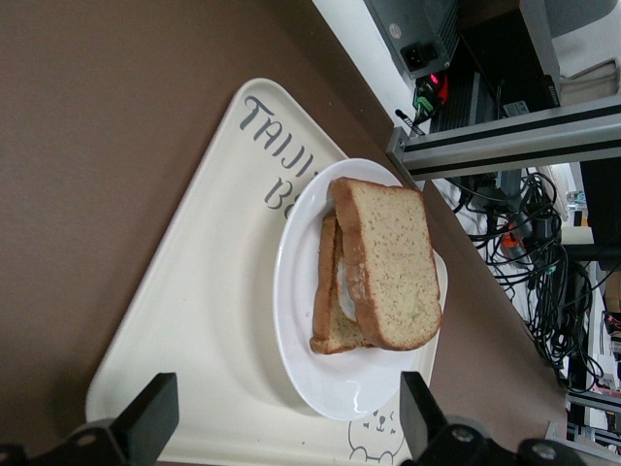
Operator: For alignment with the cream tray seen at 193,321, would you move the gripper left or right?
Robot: Left.
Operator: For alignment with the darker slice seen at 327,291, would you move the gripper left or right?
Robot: Right.
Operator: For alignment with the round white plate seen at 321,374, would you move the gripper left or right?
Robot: Right.
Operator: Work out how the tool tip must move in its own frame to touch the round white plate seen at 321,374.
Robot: Right: 0.7 inches / down: 3.0 inches / forward: 6.5 inches.
